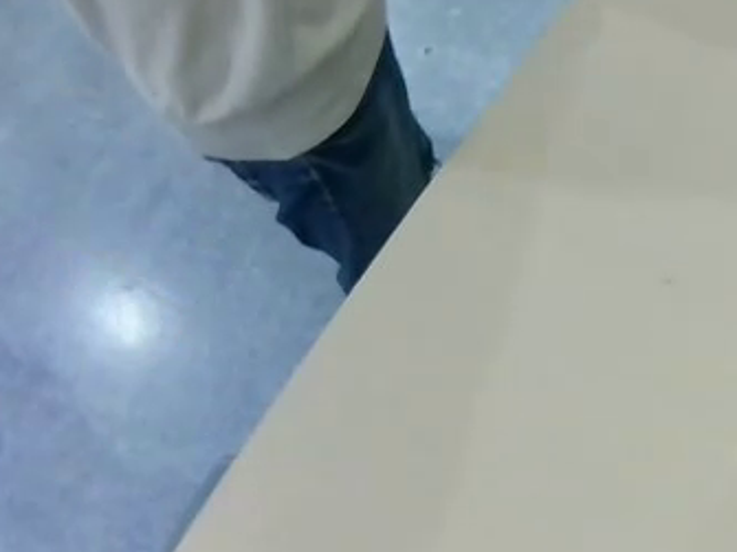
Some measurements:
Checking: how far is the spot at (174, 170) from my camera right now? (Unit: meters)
1.904 m.
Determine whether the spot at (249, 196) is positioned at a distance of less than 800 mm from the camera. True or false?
False.
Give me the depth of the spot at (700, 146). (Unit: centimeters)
51.5 cm.
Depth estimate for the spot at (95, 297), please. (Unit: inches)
70.6 in.
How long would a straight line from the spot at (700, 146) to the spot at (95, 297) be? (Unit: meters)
1.552 m.
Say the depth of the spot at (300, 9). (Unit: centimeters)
58.9 cm.
